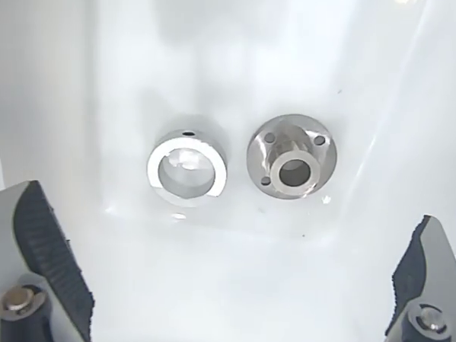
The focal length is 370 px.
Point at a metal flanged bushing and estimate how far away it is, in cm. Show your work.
Position in the image: (291, 159)
Edge pixels: (247, 156), (336, 156)
Apparent size = 336 − 247 = 89 px
Real size ≈ 5.4 cm
Depth = focal length × real size / apparent size = 370 × 5.4 / 89 = 22.4 cm
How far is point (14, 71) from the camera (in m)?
0.207
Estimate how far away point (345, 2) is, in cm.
18.8
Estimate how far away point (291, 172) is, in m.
0.219
